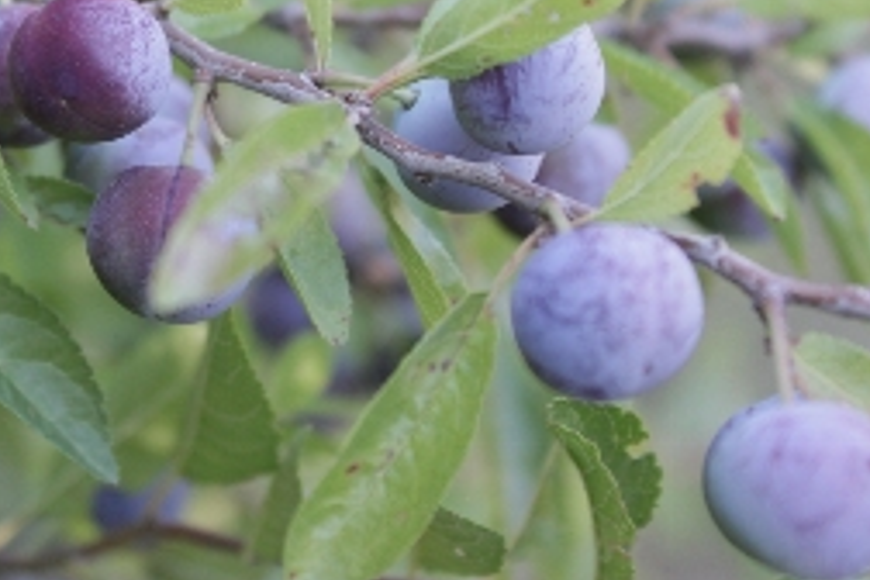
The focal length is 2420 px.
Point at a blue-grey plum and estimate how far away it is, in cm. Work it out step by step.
Pixel: (605, 312)
Edges: (512, 322), (702, 298)
Size in pixels = √((702 − 512)² + (322 − 298)²) = 192 px
Actual size ≈ 1.3 cm
Depth = focal length × actual size ÷ size in pixels = 2420 × 1.3 ÷ 192 = 16.4 cm
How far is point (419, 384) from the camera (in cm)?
16.5
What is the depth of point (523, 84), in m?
0.17
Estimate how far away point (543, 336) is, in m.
0.17
